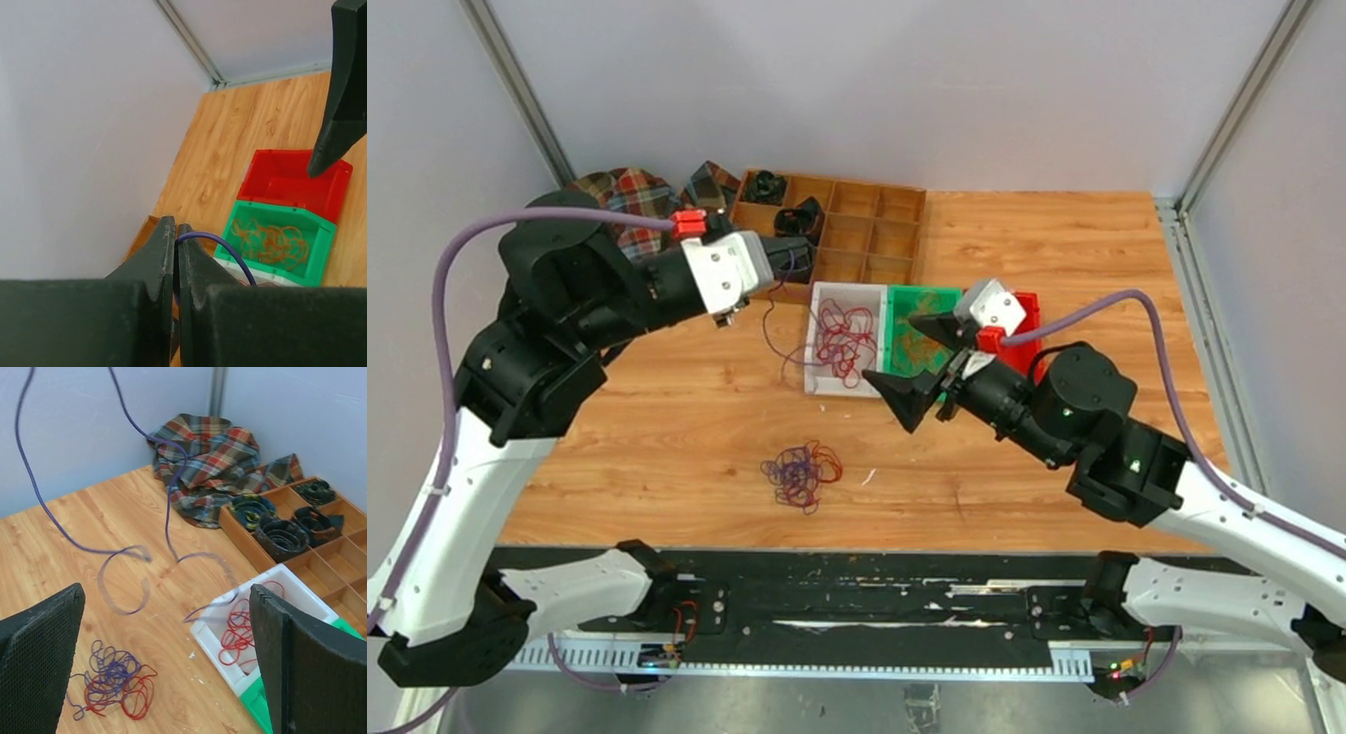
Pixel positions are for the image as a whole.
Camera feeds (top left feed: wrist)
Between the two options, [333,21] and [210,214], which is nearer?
[333,21]

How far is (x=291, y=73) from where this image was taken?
0.902 m

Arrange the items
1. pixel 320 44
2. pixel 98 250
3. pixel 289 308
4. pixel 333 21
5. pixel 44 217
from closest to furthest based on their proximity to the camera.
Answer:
pixel 289 308 < pixel 333 21 < pixel 44 217 < pixel 98 250 < pixel 320 44

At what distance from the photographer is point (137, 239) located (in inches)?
32.30

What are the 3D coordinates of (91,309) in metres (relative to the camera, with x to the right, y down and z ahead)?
(-0.009, 0.013, 0.032)

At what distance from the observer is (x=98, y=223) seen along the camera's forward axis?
77.2cm

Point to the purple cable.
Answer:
[200, 234]

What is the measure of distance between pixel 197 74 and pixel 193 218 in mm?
470

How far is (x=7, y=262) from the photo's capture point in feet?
2.035

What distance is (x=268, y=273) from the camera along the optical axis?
0.536 metres

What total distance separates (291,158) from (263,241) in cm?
17.1

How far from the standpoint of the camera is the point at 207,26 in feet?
2.973

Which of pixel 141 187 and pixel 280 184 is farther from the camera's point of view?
pixel 141 187

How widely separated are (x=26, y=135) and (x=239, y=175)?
46.8 cm

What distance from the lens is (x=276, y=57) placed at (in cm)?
91.5

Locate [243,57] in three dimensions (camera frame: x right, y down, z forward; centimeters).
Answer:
(17.3, -36.4, 96.1)

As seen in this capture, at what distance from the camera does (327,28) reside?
0.787 metres

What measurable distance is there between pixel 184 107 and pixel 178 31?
21.0 centimetres
